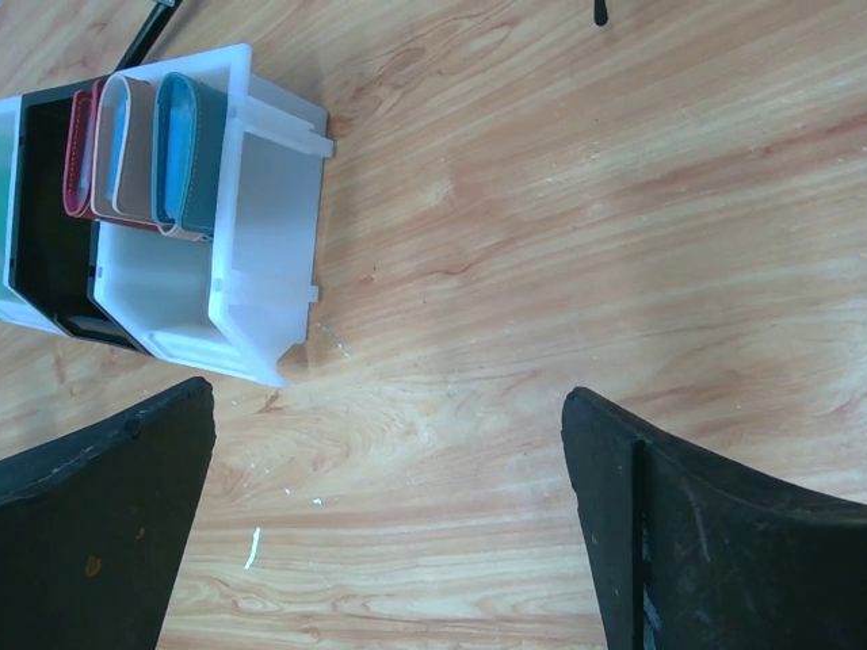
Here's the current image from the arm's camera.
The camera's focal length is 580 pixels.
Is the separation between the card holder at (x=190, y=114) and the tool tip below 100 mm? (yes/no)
no

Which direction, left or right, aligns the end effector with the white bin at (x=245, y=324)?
left

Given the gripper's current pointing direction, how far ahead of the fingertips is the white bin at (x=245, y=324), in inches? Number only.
4.6

